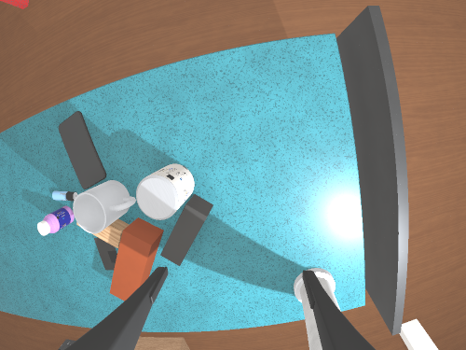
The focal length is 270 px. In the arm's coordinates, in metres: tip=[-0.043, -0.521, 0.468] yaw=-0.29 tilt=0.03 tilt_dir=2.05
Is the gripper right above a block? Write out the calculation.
Block: at (187, 229)
Spot straight below the gripper: (254, 158)
Offset right in the picture: about -0.116 m
Offset up in the picture: about -0.117 m
Picture right, in the arm's axes = (cos(yaw), sin(yaw)) = (cos(-0.29), sin(-0.29)) = (0.958, -0.286)
Picture up, in the arm's axes = (-sin(yaw), cos(yaw)) = (0.286, 0.958)
Move = offset right * picture right + offset up * picture up = -0.116 * (0.958, -0.286) + (-0.117) * (0.286, 0.958) = (-0.145, -0.079) m
New position = tip + move = (-0.043, -0.521) + (-0.145, -0.079) = (-0.188, -0.600) m
Distance to move = sqrt((-0.145)^2 + (-0.079)^2) = 0.165 m
Lined up (within 0.02 m)? 0.165 >= 0.02, so no
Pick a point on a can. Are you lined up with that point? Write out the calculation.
Can: at (164, 191)
Spot straight below the gripper: (254, 158)
Offset right in the picture: about -0.135 m
Offset up in the picture: about -0.037 m
Picture right, in the arm's axes = (cos(yaw), sin(yaw)) = (cos(-0.29), sin(-0.29)) = (0.958, -0.286)
Picture up, in the arm's axes = (-sin(yaw), cos(yaw)) = (0.286, 0.958)
Move = offset right * picture right + offset up * picture up = -0.135 * (0.958, -0.286) + (-0.037) * (0.286, 0.958) = (-0.140, 0.003) m
New position = tip + move = (-0.043, -0.521) + (-0.140, 0.003) = (-0.183, -0.518) m
Distance to move = sqrt((-0.140)^2 + 0.003^2) = 0.140 m
Lined up (within 0.02 m)? 0.140 >= 0.02, so no
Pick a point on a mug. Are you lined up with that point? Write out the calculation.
Mug: at (108, 199)
Spot straight below the gripper: (254, 158)
Offset right in the picture: about -0.264 m
Offset up in the picture: about -0.066 m
Picture right, in the arm's axes = (cos(yaw), sin(yaw)) = (cos(-0.29), sin(-0.29)) = (0.958, -0.286)
Picture up, in the arm's axes = (-sin(yaw), cos(yaw)) = (0.286, 0.958)
Move = offset right * picture right + offset up * picture up = -0.264 * (0.958, -0.286) + (-0.066) * (0.286, 0.958) = (-0.272, 0.012) m
New position = tip + move = (-0.043, -0.521) + (-0.272, 0.012) = (-0.315, -0.509) m
Distance to move = sqrt((-0.272)^2 + 0.012^2) = 0.272 m
Lined up (within 0.02 m)? 0.272 >= 0.02, so no
